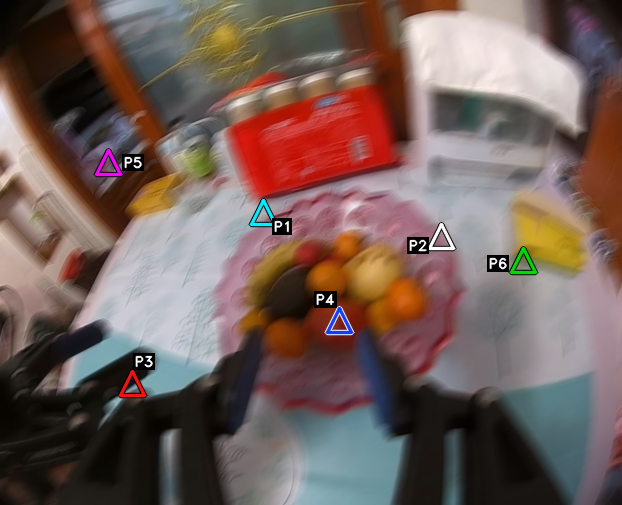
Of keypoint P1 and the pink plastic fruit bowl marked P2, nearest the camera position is the pink plastic fruit bowl marked P2.
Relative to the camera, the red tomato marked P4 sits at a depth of 23.4 cm.
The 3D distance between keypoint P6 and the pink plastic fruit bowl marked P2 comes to 15.5 cm.
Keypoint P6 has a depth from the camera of 25.9 cm.
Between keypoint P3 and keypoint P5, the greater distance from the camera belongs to keypoint P5.
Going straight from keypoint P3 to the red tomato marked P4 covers 18.6 cm.
